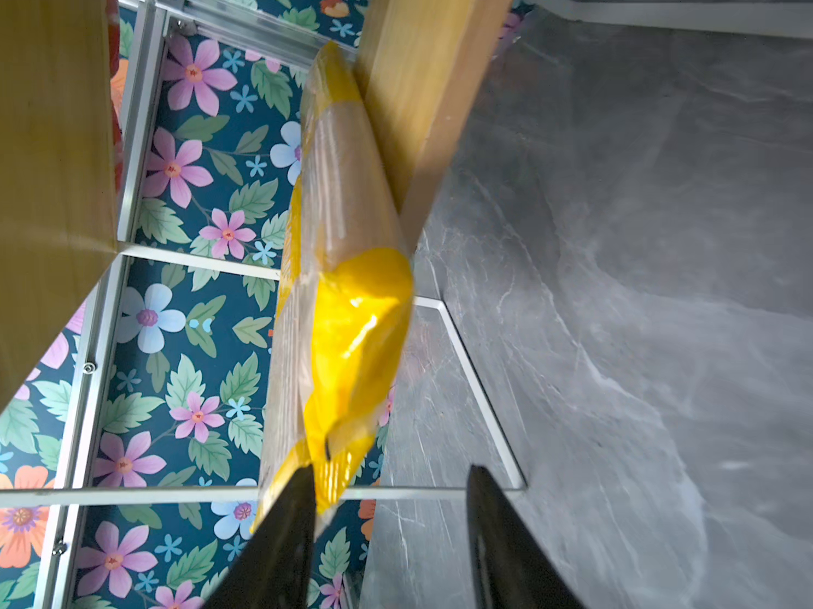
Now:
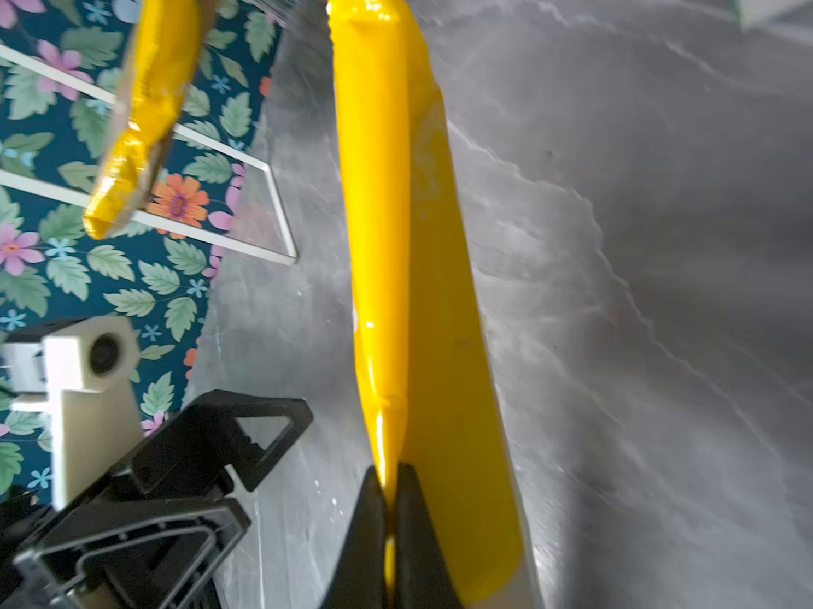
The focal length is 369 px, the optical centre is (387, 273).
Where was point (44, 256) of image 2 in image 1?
[224, 418]
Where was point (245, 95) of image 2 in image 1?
hidden
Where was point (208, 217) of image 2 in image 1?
hidden
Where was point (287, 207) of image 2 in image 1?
[488, 383]
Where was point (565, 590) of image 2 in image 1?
out of view
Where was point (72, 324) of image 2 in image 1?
moved
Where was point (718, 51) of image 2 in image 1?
out of view
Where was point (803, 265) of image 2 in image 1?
out of view
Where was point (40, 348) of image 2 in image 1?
moved
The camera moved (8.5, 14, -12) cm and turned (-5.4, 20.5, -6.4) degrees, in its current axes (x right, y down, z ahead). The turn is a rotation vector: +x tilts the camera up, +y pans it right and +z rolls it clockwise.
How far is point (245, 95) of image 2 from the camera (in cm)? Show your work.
Same point in image 1: hidden, so can't triangulate
Depth: about 67.8 cm
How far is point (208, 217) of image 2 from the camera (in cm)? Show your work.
Same point in image 1: hidden, so can't triangulate
Depth: about 67.7 cm
